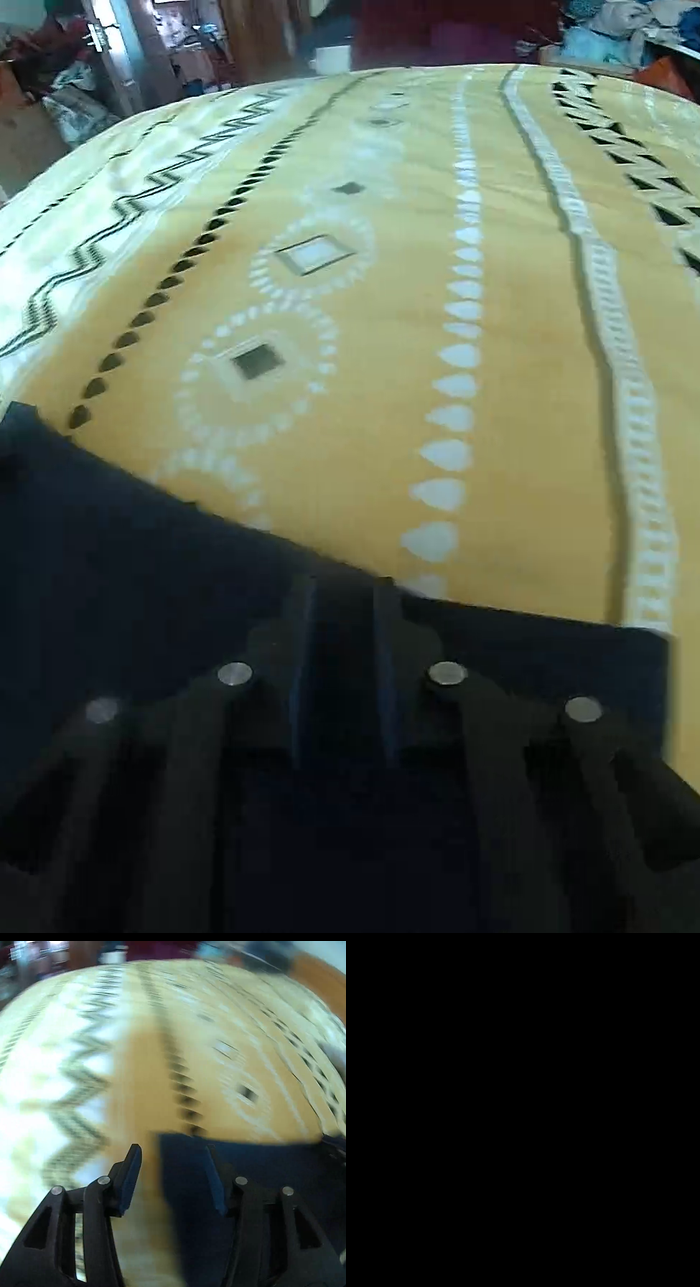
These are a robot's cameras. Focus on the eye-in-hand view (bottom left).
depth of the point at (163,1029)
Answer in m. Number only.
0.22
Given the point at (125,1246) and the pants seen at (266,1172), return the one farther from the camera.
pants seen at (266,1172)
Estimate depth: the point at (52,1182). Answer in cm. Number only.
11
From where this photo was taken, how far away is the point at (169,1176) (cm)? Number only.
13
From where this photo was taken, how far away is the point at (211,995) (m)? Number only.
0.33
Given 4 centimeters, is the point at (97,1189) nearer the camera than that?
no
